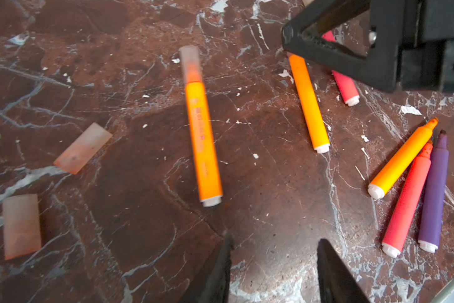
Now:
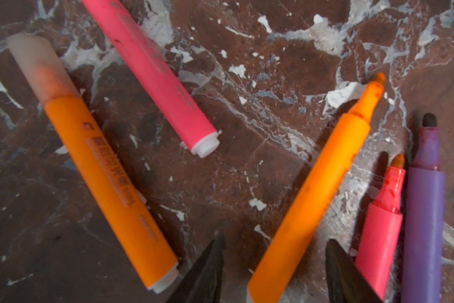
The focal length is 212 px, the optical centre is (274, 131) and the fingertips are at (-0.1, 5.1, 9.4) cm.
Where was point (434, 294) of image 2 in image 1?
[441, 207]
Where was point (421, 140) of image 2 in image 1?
[440, 138]
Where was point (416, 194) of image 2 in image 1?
[436, 158]
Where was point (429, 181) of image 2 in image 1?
[442, 153]
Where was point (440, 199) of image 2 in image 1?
[446, 162]
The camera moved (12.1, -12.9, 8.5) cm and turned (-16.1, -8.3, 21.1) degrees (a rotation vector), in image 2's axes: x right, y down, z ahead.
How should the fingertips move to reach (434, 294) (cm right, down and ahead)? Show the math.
Same point in image 1: (441, 207)
Lens distortion: small
With the camera's turn undone = (441, 207) rotated by (16.1, 8.3, -21.1) degrees = (501, 74)
Parallax in y = 74 - 294 = -220 px
Pixels from centre = 74 - 131 = -57 px
Depth = (focal length · move down - pixels from centre · move ahead) / parallax = (212 · (-12.9) - (-57) · 8.5) / (-220) = (-2734.8 - (-484.5)) / (-220) = -2250.3 / (-220) = 10.2 cm
Right of the camera ≈ 7.7 cm
Down from the camera ≈ 7.3 cm
From the fingertips = (right, down, depth) - fingertips = (7.7, 7.3, 10.2) - (-0.1, 5.1, 9.4) = (7.8, 2.2, 0.8) cm
If I closed now, would that point be between the fingertips? no
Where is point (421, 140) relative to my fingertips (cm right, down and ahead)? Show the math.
Same point in image 1: (440, 138)
Lens distortion: small
With the camera's turn undone = (440, 138) rotated by (16.1, 8.3, -21.1) degrees = (490, -7)
Parallax in y = -7 - 140 = -147 px
Pixels from centre = -7 - 131 = -138 px
Depth = (focal length · move down - pixels from centre · move ahead) / parallax = (212 · (-12.9) - (-138) · 8.5) / (-147) = (-2734.8 - (-1173)) / (-147) = -1561.8 / (-147) = 10.6 cm
Right of the camera = (x - centre x) · depth / focal length = (421 - 274) · 10.6 / 212 = 7.4 cm
Down from the camera = (y - centre y) · depth / focal length = (140 - 131) · 10.6 / 212 = 0.4 cm
From the fingertips = (right, down, depth) - fingertips = (7.4, 0.4, 10.6) - (-0.1, 5.1, 9.4) = (7.5, -4.7, 1.2) cm
If I closed now, would that point be between the fingertips? no
